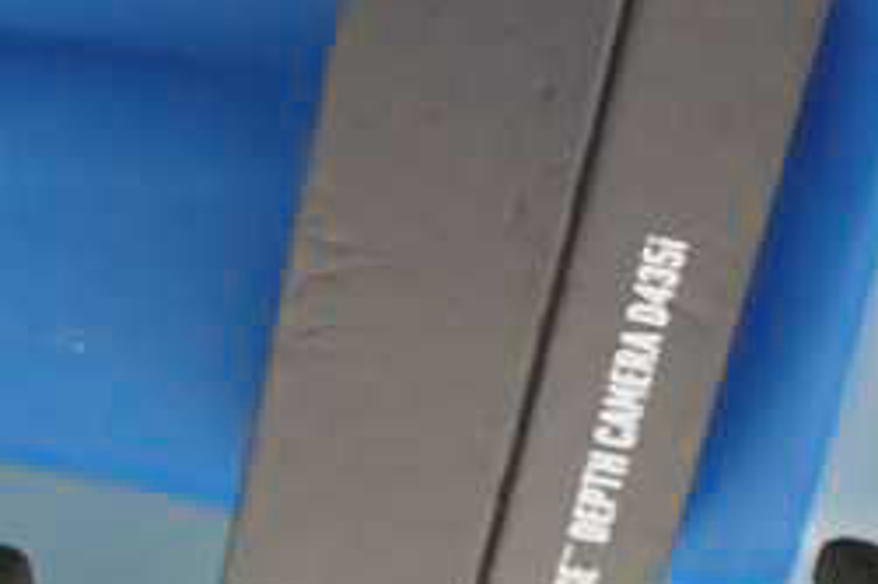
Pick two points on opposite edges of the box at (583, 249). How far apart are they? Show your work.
Physical size ≈ 5.1 cm
Opposite edges: (304, 185), (747, 288)
Size in pixels = √((747 − 304)² + (288 − 185)²) = 455 px
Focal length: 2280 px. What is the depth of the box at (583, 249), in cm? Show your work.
Depth = focal length × physical size ÷ size in pixels = 2280 × 5.1 ÷ 455 = 25.6 cm
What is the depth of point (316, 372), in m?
0.264
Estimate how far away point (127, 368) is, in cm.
36.0
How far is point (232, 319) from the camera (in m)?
0.354
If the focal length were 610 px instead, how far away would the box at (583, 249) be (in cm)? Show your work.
Depth = focal length × physical size ÷ size in pixels = 610 × 5.1 ÷ 455 = 6.8 cm
